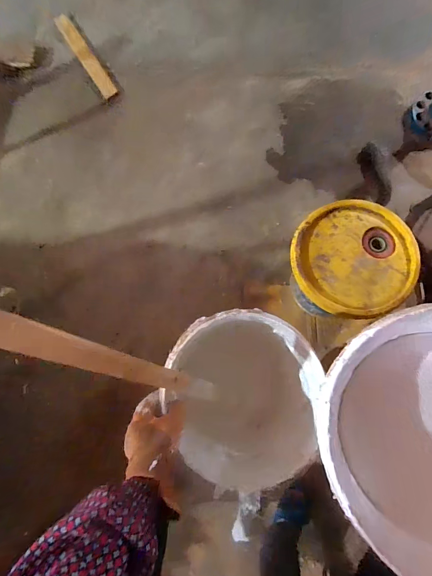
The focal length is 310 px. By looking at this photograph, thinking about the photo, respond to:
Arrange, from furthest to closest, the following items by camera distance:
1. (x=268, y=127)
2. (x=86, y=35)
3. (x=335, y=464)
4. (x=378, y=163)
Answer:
(x=86, y=35), (x=268, y=127), (x=378, y=163), (x=335, y=464)

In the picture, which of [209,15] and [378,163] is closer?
[378,163]

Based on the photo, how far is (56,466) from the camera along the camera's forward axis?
1112 mm

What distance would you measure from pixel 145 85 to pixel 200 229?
2.173 feet

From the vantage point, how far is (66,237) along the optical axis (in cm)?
116.4

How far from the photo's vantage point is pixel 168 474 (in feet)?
1.299

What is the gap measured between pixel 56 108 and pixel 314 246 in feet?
4.022

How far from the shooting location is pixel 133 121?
1.235 meters

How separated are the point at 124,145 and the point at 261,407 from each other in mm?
1108

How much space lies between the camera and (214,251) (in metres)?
1.131

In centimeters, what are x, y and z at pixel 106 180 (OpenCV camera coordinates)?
(-43.9, -43.2, 122.4)

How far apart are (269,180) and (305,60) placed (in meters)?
0.600

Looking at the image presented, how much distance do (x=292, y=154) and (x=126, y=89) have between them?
732mm

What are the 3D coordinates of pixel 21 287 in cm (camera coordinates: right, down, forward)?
(-71.0, -0.3, 111.5)

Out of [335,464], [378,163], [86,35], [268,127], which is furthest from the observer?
[86,35]

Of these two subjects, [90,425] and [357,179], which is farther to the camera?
[90,425]

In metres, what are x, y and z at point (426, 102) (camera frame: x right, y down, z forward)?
(0.759, -0.669, 1.103)

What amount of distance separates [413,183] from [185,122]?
0.848 metres

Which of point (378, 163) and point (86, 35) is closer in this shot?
point (378, 163)

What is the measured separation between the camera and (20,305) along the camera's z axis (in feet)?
3.593

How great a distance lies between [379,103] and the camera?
121.7cm

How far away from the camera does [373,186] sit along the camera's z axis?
3.487 ft

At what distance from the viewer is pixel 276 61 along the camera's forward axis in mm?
1321
